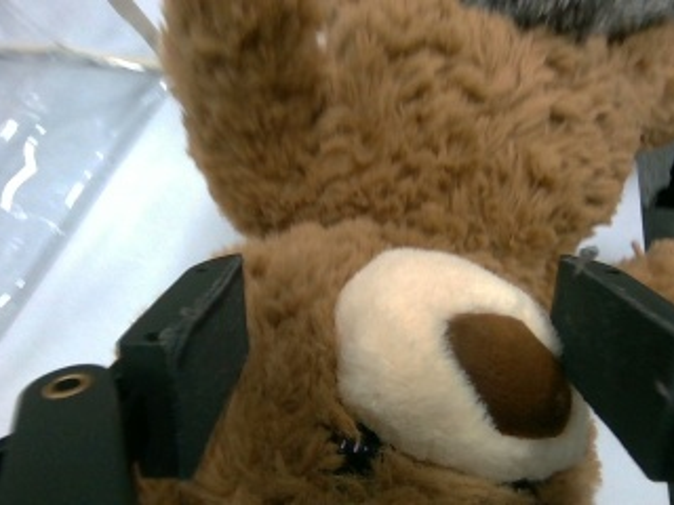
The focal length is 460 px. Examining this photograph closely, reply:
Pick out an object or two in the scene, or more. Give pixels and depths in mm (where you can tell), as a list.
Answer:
- clear plastic bag (7, 179)
- cream muzzle (439, 356): 79 mm

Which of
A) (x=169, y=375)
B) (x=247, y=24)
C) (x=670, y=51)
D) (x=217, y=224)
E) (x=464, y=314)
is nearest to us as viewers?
(x=169, y=375)

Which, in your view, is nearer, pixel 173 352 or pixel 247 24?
pixel 173 352

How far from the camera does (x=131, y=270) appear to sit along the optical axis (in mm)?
245

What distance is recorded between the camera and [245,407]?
0.089m

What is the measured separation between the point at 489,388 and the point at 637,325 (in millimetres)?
25

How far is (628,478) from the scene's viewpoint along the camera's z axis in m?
0.168

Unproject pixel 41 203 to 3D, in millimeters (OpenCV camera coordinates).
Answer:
(-174, -29, 277)

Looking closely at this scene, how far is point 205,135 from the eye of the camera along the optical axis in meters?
0.160

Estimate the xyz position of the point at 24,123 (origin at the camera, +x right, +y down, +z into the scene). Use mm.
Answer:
(-209, -87, 314)

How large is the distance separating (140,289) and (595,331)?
218 mm

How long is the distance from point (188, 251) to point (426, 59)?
0.528 ft

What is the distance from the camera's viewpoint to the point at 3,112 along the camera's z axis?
0.322 metres

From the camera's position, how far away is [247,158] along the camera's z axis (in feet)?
0.517

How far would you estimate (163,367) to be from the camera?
0.063m

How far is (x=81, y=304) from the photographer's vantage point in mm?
238

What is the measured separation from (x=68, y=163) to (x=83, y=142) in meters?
0.018

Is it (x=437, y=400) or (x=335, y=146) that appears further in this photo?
(x=335, y=146)
